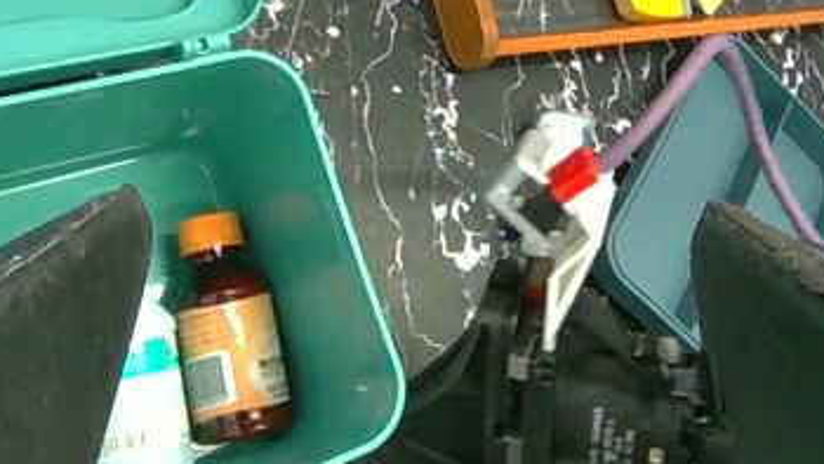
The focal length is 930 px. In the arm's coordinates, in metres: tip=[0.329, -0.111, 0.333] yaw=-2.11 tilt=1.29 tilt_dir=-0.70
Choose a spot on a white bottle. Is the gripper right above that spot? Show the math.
White bottle: pixel (147, 443)
Spot straight below the gripper: (76, 368)
Offset right in the image ≈ 0.024 m
Offset up in the image ≈ -0.032 m
Image right, in the arm's axes = (cos(yaw), sin(yaw)) = (cos(-2.11), sin(-2.11)) = (-0.513, -0.858)
Image up, in the arm's axes = (-sin(yaw), cos(yaw)) = (0.858, -0.513)
Move = offset right × image right + offset up × image up = 0.024 × (-0.513, -0.858) + (-0.032) × (0.858, -0.513) = (-0.040, -0.004) m
Target = tip + move = (0.329, -0.111) + (-0.040, -0.004) = (0.289, -0.115) m
Length of the move = √((-0.040)² + (-0.004)²) = 0.040 m
Lined up (within 0.02 m)? 0.040 ≥ 0.02, so no
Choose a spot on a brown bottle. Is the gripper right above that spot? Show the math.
Brown bottle: pixel (224, 312)
Spot straight below the gripper: (76, 368)
Offset right in the image ≈ 0.052 m
Offset up in the image ≈ 0.023 m
Image right, in the arm's axes = (cos(yaw), sin(yaw)) = (cos(-2.11), sin(-2.11)) = (-0.513, -0.858)
Image up, in the arm's axes = (-sin(yaw), cos(yaw)) = (0.858, -0.513)
Move = offset right × image right + offset up × image up = 0.052 × (-0.513, -0.858) + 0.023 × (0.858, -0.513) = (-0.007, -0.056) m
Target = tip + move = (0.329, -0.111) + (-0.007, -0.056) = (0.322, -0.167) m
Length of the move = √((-0.007)² + (-0.056)²) = 0.056 m
Lined up (within 0.02 m)? 0.056 ≥ 0.02, so no
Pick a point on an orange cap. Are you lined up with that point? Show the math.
Orange cap: pixel (203, 232)
Spot straight below the gripper: (76, 368)
Offset right in the image ≈ 0.042 m
Offset up in the image ≈ 0.059 m
Image right, in the arm's axes = (cos(yaw), sin(yaw)) = (cos(-2.11), sin(-2.11)) = (-0.513, -0.858)
Image up, in the arm's axes = (-sin(yaw), cos(yaw)) = (0.858, -0.513)
Move = offset right × image right + offset up × image up = 0.042 × (-0.513, -0.858) + 0.059 × (0.858, -0.513) = (0.029, -0.066) m
Target = tip + move = (0.329, -0.111) + (0.029, -0.066) = (0.358, -0.177) m
Length of the move = √(0.029² + (-0.066)²) = 0.072 m
Lined up (within 0.02 m)? 0.072 ≥ 0.02, so no
